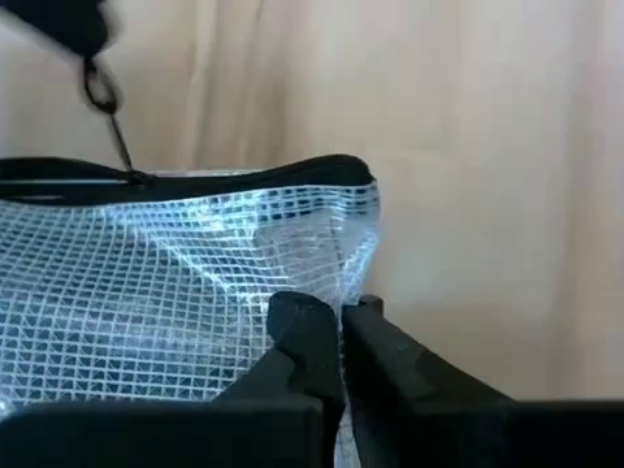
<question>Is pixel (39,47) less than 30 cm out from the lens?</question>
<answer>yes</answer>
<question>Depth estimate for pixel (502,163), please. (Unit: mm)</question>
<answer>130 mm</answer>
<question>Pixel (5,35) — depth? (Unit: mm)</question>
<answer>151 mm</answer>
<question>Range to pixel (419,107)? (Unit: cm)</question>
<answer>13.5 cm</answer>
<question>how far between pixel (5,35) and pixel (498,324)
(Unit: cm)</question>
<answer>19.6 cm</answer>
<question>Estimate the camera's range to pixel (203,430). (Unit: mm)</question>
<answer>34 mm</answer>
